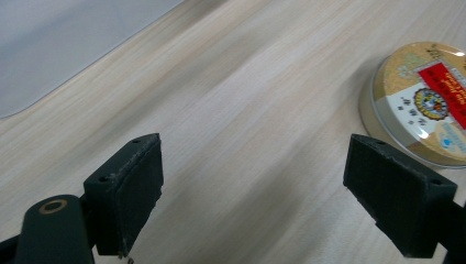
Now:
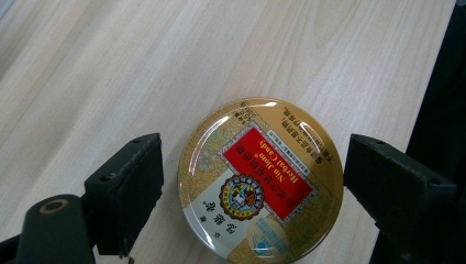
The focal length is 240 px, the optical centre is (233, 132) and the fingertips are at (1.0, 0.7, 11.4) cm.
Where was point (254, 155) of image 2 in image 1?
[441, 80]
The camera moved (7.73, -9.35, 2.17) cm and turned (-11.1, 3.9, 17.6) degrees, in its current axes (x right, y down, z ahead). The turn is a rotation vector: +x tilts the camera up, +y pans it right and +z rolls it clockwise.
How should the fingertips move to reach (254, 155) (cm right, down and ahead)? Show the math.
Same point in image 1: (441, 80)
Lens distortion: small
Without the rotation = (441, 80) rotated by (11.1, -3.9, -17.6) degrees = (398, -29)
Disparity in y = -29 − 155 = -184 px
Pixels from centre = -29 − 132 = -161 px
Depth = (focal length × move down − pixels from centre × move ahead) / disparity = (240 × (-9.35) − (-161) × 2.17) / (-184) = (-2244 − (-349.37)) / (-184) = -1894.63 / (-184) = 10.3 cm
Right of the camera = (x − centre x) × depth / focal length = (254 − 233) × 10.3 / 240 = 0.9 cm
Down from the camera = (y − centre y) × depth / focal length = (155 − 132) × 10.3 / 240 = 1.0 cm
Offset = (right, down, depth) − fingertips = (0.9, 1.0, 10.3) − (1.0, 0.7, 11.4) = (-0.1, 0.3, -1.1) cm
Between the fingers? yes
